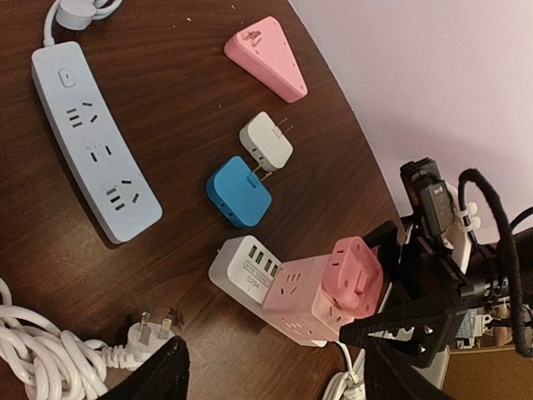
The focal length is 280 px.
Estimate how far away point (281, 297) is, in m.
0.23
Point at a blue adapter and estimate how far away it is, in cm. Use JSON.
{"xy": [239, 192], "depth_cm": 27.4}
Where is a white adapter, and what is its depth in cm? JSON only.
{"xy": [266, 142], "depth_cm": 32.0}
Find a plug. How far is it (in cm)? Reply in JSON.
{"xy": [356, 275], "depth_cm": 21.8}
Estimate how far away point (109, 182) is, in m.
0.18
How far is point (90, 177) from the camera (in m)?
0.17
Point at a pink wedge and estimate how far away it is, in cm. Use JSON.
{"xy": [266, 58], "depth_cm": 33.9}
